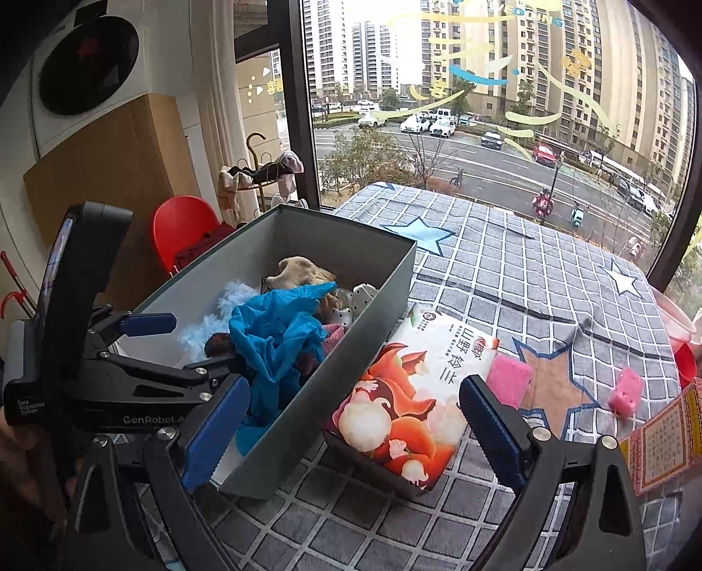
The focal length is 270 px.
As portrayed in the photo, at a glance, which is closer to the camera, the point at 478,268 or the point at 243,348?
the point at 243,348

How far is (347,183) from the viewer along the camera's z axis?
3.965 ft

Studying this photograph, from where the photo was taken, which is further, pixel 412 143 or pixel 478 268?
pixel 412 143

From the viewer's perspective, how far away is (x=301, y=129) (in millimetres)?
1029

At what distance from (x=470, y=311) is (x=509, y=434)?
28.3 centimetres

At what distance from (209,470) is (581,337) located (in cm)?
42.2

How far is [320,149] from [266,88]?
0.472m

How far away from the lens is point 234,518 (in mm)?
165

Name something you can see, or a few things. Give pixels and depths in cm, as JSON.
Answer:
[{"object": "printed pack", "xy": [417, 395], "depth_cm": 18.6}]

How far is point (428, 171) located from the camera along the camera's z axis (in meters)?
0.954

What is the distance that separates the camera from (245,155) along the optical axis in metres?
1.096

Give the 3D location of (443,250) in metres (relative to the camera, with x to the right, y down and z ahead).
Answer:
(0.150, -0.084, 0.427)

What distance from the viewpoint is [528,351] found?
0.901ft

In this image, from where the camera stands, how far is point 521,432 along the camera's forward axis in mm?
66

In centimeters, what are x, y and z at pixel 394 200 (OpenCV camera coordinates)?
(8.9, -21.5, 55.0)

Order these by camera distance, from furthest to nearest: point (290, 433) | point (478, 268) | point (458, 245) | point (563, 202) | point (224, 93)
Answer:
1. point (224, 93)
2. point (563, 202)
3. point (458, 245)
4. point (478, 268)
5. point (290, 433)

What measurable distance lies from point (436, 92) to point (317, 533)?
1.128 metres

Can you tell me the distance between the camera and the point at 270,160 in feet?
3.763
